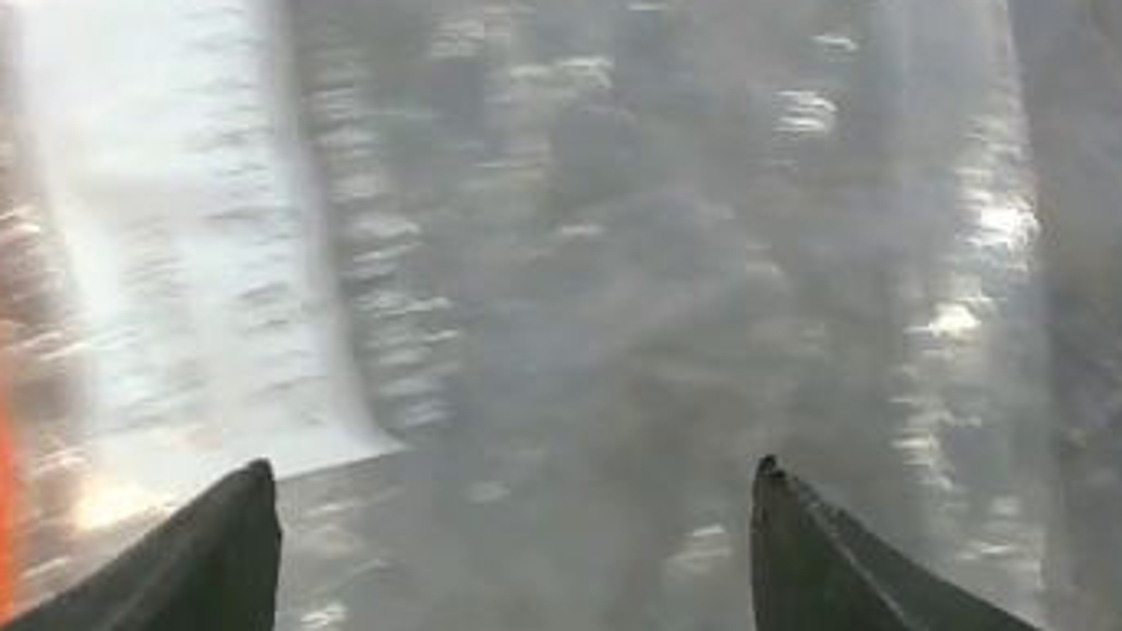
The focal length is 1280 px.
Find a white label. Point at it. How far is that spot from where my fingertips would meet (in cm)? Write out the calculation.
Where the fingertips would meet: pixel (513, 505), depth ≈ 14.9 cm
White label: pixel (178, 178), depth ≈ 28.2 cm
Ahead = object depth − fingertip depth = 28.2 − 14.9 = 13.3 cm
Right of the fingertips ≈ -7.6 cm
Down from the fingertips ≈ -5.4 cm
Distance = √(ahead² + right² + down²) = √(13.3² + (-7.6)² + (-5.4)²) = 16.2 cm
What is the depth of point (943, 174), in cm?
30.7
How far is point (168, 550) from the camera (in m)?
0.118
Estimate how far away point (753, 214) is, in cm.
30.2
